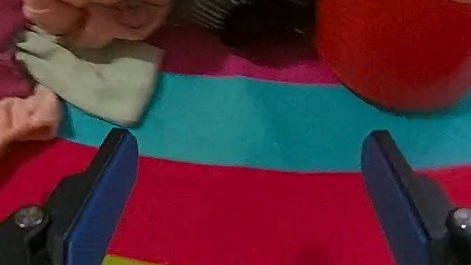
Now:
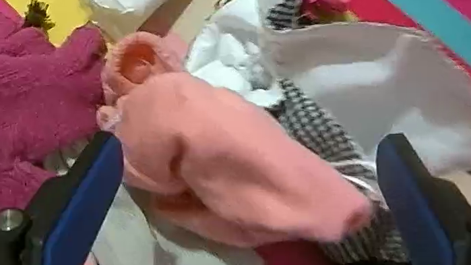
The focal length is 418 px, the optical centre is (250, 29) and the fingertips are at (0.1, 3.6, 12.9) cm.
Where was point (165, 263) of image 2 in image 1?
[94, 72]
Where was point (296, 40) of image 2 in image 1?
out of view
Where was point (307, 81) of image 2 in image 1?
out of view
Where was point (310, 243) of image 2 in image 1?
[187, 24]
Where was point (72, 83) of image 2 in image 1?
[1, 2]
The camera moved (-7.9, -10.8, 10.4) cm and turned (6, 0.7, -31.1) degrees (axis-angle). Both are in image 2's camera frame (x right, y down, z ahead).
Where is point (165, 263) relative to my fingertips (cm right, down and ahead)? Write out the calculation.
Match in image 1: (94, 72)
Lens distortion: too large to triangulate
Depth by eye ≈ 16.0 cm
Right of the camera ≈ -3.8 cm
Down from the camera ≈ 10.3 cm
Offset = (right, down, depth) - fingertips = (-3.8, 10.3, 16.0) - (0.1, 3.6, 12.9) = (-3.9, 6.7, 3.1) cm
Between the fingers? no
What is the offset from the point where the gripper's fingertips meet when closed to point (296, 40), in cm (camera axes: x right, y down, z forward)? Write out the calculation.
Match in image 1: out of view, so can't triangulate
Depth by eye ≈ 18.1 cm
Right of the camera = (x - centre x) * depth / focal length = (296 - 250) * 18.1 / 418 = 2.0 cm
Down from the camera = (y - centre y) * depth / focal length = (40 - 29) * 18.1 / 418 = 0.5 cm
Offset = (right, down, depth) - fingertips = (2.0, 0.5, 18.1) - (0.1, 3.6, 12.9) = (1.9, -3.1, 5.2) cm
Between the fingers? no
